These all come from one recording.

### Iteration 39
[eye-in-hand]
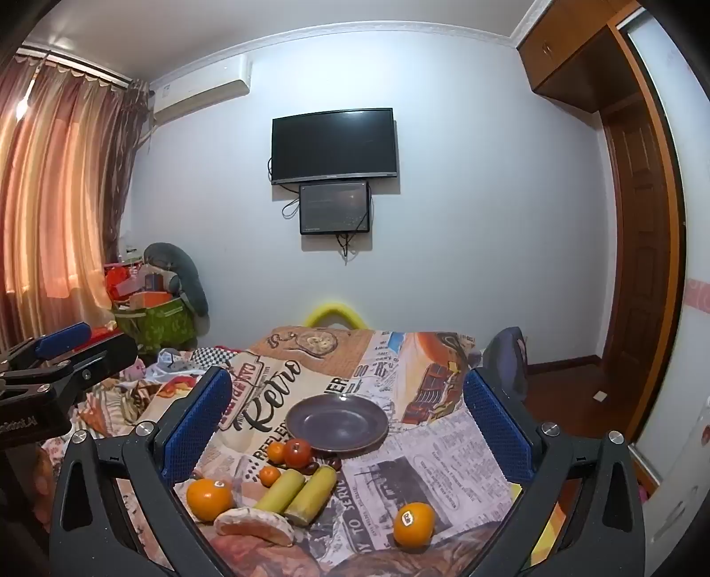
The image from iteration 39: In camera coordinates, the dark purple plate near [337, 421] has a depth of 0.50 metres.
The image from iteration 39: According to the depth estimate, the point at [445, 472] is 0.35 metres from the camera.

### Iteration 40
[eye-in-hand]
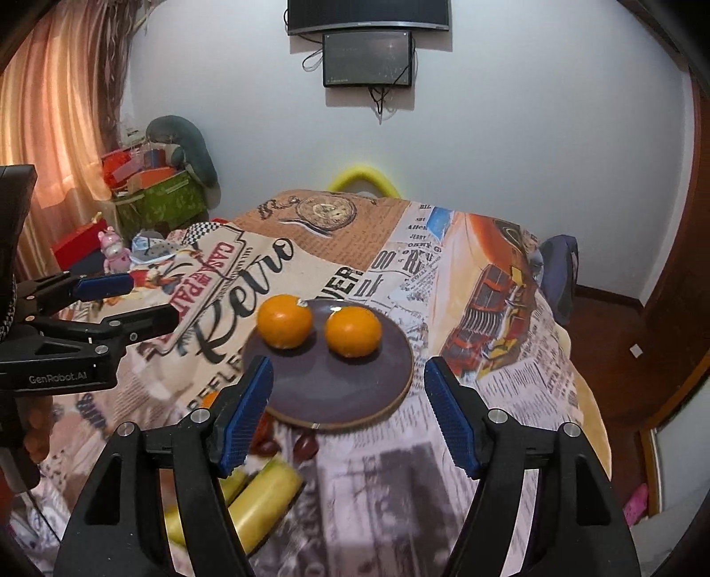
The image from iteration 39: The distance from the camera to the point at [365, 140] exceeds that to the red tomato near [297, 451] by 1.01 metres.
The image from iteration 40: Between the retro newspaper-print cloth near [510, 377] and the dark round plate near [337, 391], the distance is 0.21 metres.
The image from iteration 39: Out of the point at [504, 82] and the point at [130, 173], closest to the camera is the point at [504, 82].
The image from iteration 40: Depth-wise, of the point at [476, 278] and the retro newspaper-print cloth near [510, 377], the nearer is the retro newspaper-print cloth near [510, 377].
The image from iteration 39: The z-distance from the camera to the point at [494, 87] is 1.25 metres.
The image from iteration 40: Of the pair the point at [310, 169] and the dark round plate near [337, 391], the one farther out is the point at [310, 169].
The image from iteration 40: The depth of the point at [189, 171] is 1.31 metres.
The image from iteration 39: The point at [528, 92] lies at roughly 1.21 metres from the camera.
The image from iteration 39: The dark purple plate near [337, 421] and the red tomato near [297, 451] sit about 0.15 metres from each other.
